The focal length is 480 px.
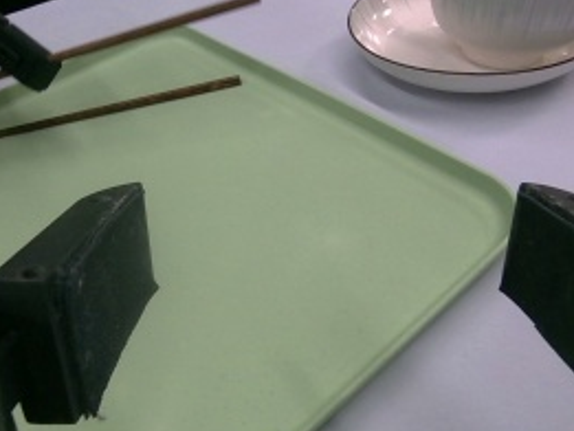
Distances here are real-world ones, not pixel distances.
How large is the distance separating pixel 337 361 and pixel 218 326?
0.057 metres

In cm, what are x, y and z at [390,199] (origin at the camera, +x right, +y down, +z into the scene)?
(5.7, -0.9, 26.0)

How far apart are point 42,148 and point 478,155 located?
0.294m

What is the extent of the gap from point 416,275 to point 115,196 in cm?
16.2

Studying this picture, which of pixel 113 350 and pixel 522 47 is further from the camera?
pixel 522 47

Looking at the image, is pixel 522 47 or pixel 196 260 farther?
pixel 522 47

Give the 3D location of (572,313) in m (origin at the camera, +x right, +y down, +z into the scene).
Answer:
(0.051, 0.018, 0.083)

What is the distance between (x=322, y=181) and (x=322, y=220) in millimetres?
32

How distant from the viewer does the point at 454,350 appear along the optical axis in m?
0.195

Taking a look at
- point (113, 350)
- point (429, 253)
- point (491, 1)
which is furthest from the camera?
point (491, 1)

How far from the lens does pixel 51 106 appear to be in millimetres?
389

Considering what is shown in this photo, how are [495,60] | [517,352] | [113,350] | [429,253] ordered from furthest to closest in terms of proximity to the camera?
1. [495,60]
2. [429,253]
3. [517,352]
4. [113,350]

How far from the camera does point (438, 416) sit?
6.96 inches

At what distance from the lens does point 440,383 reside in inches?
7.32

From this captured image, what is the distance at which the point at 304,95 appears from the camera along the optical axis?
34.0 cm

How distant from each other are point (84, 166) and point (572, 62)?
31.8cm

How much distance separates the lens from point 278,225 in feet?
0.846

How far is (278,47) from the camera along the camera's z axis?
41.7 cm

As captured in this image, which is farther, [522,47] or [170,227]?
[522,47]

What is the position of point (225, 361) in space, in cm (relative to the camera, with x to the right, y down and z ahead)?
(-2.6, 6.3, 20.5)

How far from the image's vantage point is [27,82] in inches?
12.57

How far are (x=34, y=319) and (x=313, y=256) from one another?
177 mm

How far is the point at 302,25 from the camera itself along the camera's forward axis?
1.446ft
